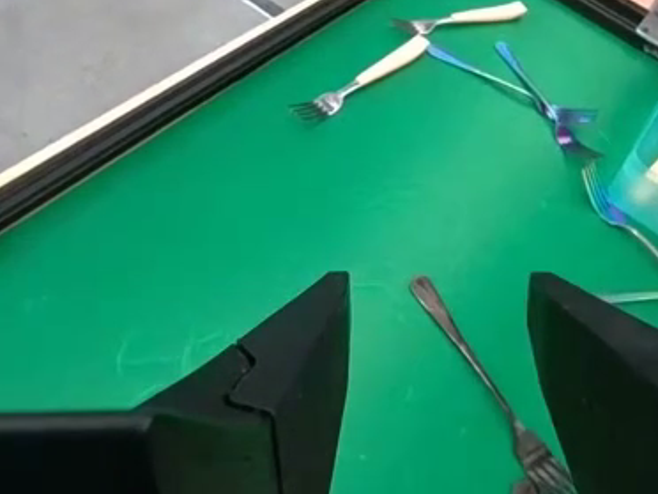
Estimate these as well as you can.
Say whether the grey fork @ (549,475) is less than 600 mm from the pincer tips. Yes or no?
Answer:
yes
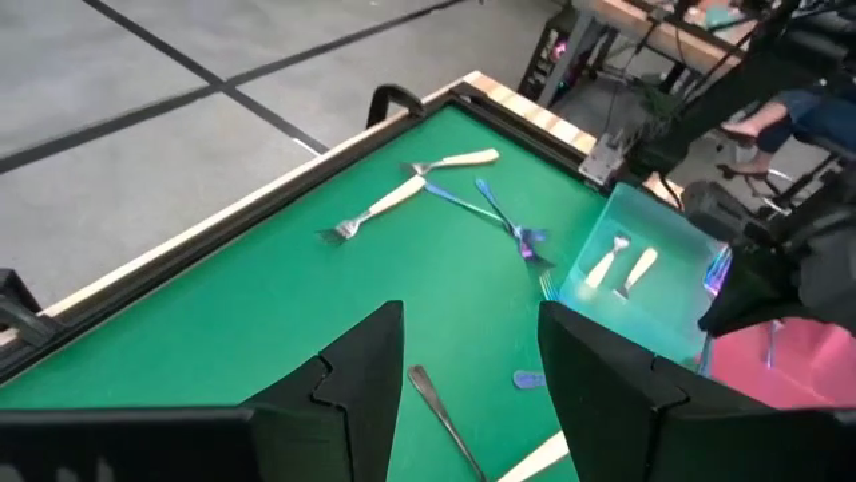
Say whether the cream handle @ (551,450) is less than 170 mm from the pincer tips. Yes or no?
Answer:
no
